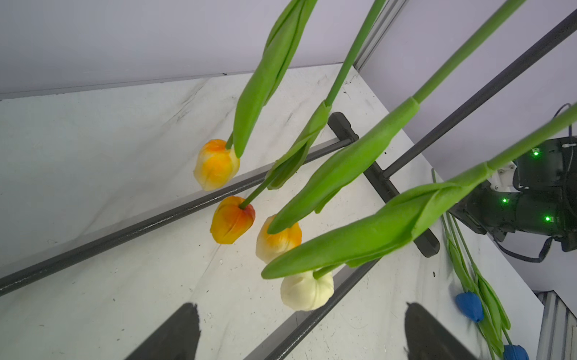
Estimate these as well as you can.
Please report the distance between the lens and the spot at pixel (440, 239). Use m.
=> 0.473 m.
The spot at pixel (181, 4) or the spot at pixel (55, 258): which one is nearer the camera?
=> The spot at pixel (55, 258).
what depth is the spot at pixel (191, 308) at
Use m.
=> 0.090 m.
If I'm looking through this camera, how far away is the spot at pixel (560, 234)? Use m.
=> 0.279 m.
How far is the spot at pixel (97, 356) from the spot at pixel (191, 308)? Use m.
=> 0.217 m.
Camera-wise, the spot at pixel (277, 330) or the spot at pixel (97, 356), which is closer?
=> The spot at pixel (97, 356).
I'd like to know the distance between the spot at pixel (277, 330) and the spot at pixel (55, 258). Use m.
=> 0.231 m.
